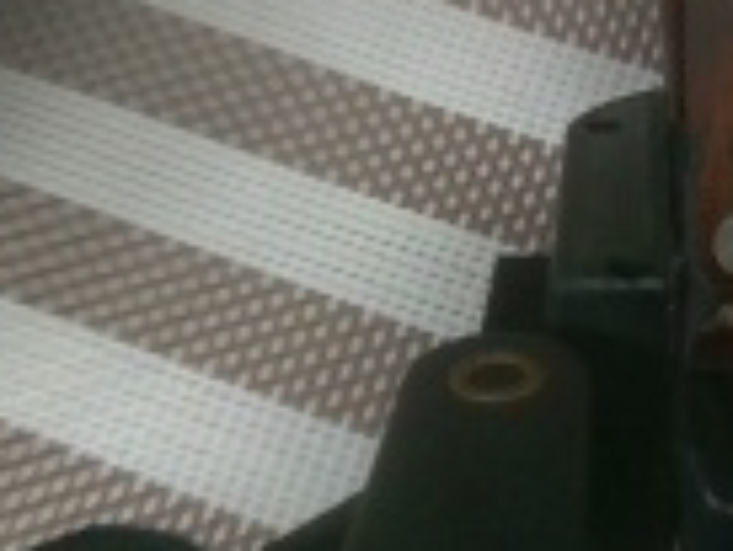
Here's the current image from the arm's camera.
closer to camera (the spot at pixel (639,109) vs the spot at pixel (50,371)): The spot at pixel (639,109).
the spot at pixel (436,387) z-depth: 7.1 centimeters.
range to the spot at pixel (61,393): 12.9 centimeters.
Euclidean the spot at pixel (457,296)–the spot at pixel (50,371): 4.2 centimeters.
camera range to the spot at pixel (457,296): 12.1 centimeters.
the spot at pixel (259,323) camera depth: 12.5 centimeters.
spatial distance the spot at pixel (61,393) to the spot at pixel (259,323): 2.1 centimeters.
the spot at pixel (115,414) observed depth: 12.7 centimeters.
